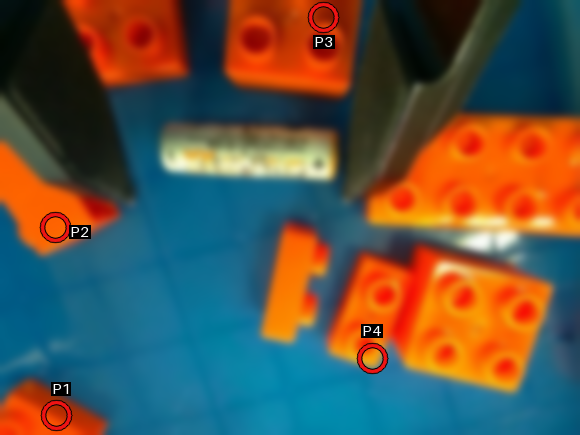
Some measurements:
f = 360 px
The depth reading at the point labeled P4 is 10.5 centimeters.
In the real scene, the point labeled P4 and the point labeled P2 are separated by 9.9 centimeters, point to point.
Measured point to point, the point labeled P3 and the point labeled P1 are 15.1 centimeters apart.
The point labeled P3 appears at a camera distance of 8.7 centimeters.
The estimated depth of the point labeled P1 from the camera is 12.2 centimeters.
